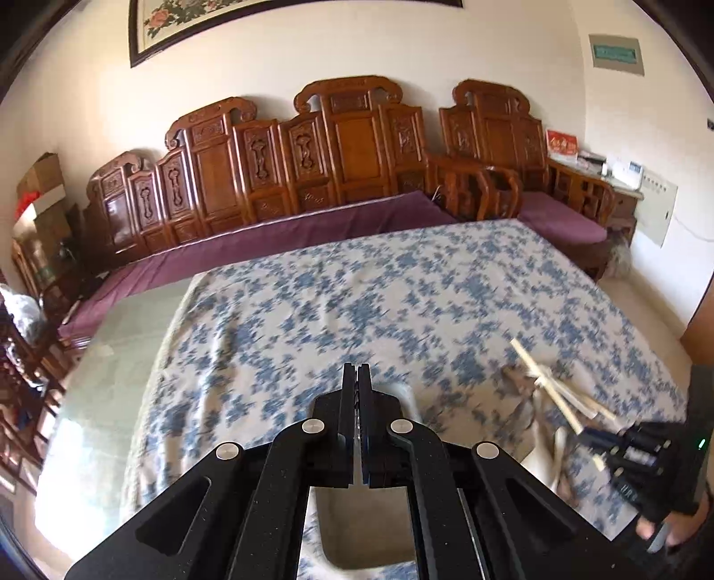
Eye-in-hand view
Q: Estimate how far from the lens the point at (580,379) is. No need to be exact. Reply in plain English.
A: Roughly 314 mm from the viewpoint.
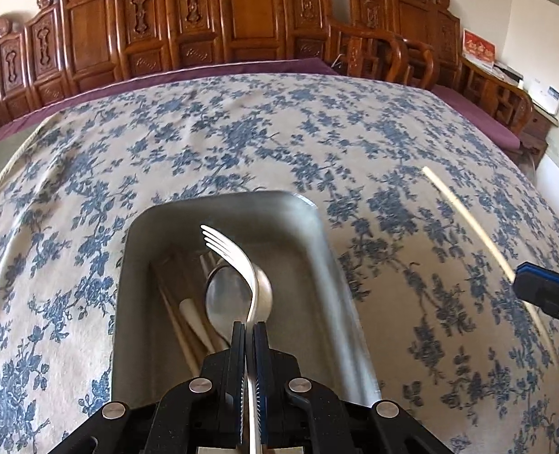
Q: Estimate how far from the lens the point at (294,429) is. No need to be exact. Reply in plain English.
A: Roughly 61 mm from the viewpoint.
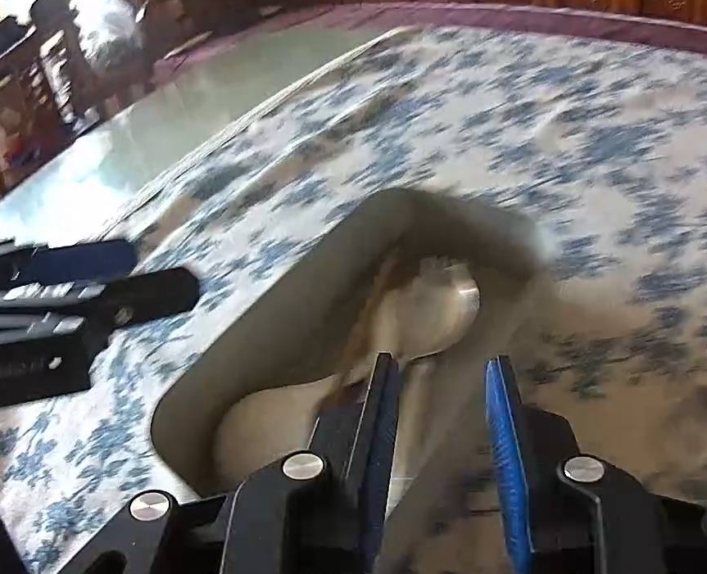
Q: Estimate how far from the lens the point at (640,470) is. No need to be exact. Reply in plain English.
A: Roughly 191 mm from the viewpoint.
